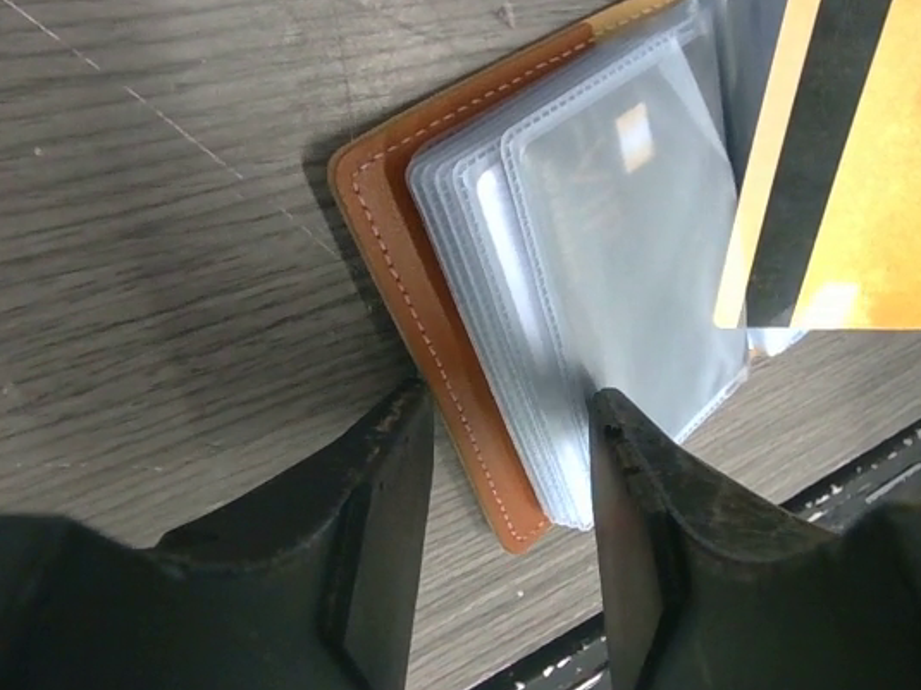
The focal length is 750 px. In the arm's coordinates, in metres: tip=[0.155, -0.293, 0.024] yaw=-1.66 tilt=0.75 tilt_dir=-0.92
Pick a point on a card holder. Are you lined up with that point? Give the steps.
Card holder: at (365, 169)
Where the gripper would land if it went straight down: (507, 400)
Gap right in the image ≈ -0.024 m
Gap up in the image ≈ 0.048 m
Image right, in the arm's axes = (cos(yaw), sin(yaw)) = (cos(-1.66), sin(-1.66)) = (-0.089, -0.996)
Image up, in the arm's axes = (-sin(yaw), cos(yaw)) = (0.996, -0.089)
Move = gap right * image right + gap up * image up = -0.024 * (-0.089, -0.996) + 0.048 * (0.996, -0.089) = (0.050, 0.020) m
Goal = tip + move = (0.155, -0.293) + (0.050, 0.020) = (0.205, -0.273) m
Length of the move = sqrt(0.050^2 + 0.020^2) = 0.054 m
Lined up (within 0.02 m)? 0.054 >= 0.02, so no
